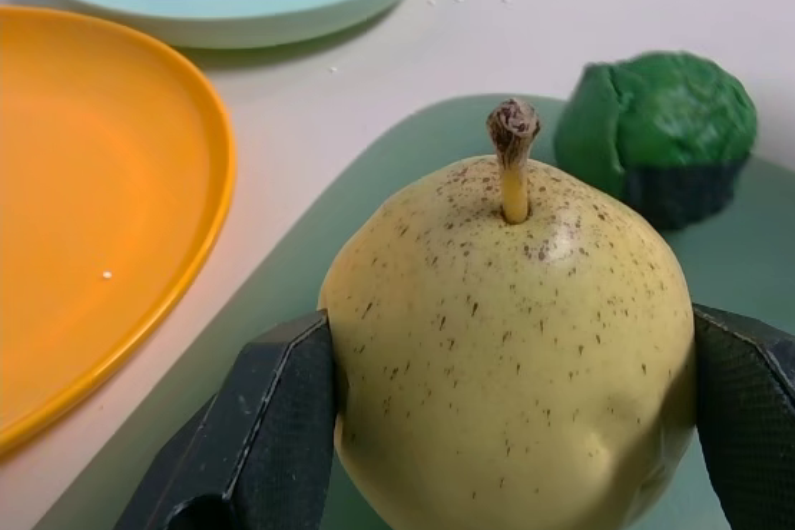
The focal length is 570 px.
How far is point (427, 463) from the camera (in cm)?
7.9
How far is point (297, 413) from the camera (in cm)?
7.6
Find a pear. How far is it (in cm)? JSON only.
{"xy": [509, 367], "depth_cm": 7.7}
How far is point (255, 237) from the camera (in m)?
0.185
